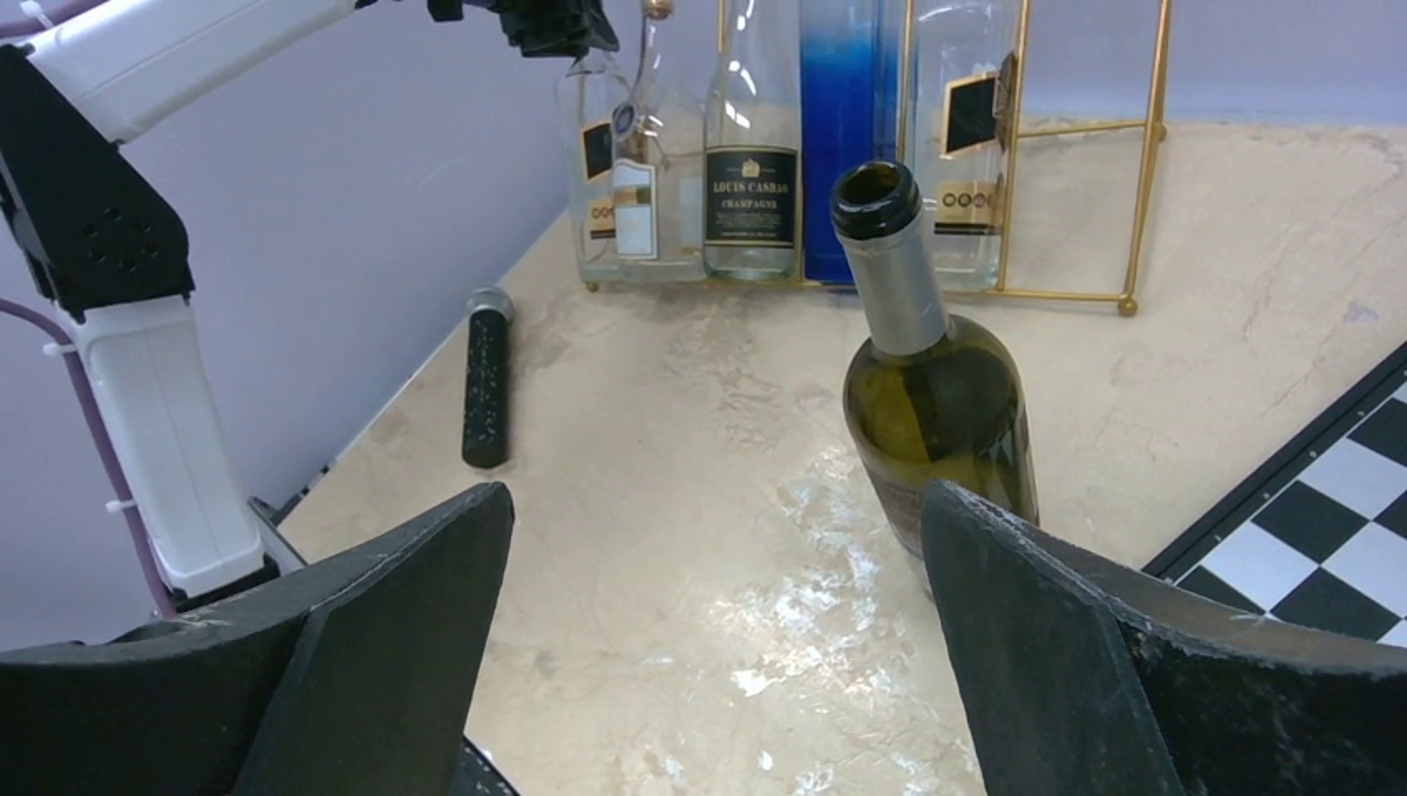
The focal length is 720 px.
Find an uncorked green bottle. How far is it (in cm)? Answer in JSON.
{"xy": [938, 398], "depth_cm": 27.9}
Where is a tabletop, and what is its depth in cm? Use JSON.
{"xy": [666, 498], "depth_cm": 56.6}
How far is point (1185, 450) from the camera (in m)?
0.430
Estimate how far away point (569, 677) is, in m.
0.504
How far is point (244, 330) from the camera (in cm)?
72.3
